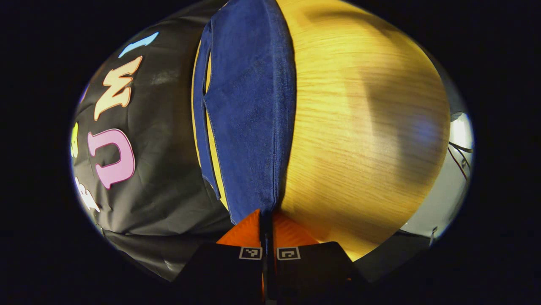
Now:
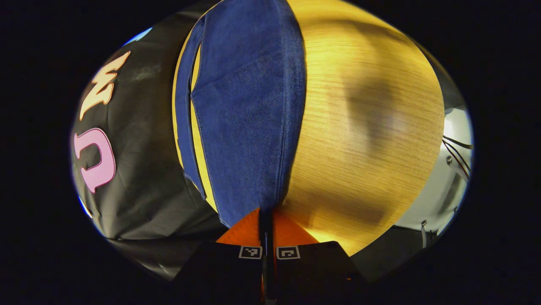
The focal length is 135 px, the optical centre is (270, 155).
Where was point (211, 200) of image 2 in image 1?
[224, 200]
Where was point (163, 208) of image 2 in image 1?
[180, 207]
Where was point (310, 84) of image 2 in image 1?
[298, 77]
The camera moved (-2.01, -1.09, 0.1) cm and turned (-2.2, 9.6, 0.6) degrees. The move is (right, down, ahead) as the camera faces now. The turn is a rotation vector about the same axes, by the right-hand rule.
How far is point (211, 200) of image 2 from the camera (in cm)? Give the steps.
In image 1: (224, 200)
Lens distortion: too large to triangulate
Depth ≈ 33.8 cm
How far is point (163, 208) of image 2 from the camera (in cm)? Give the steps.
In image 1: (180, 207)
Lens distortion: too large to triangulate
Depth ≈ 51.7 cm
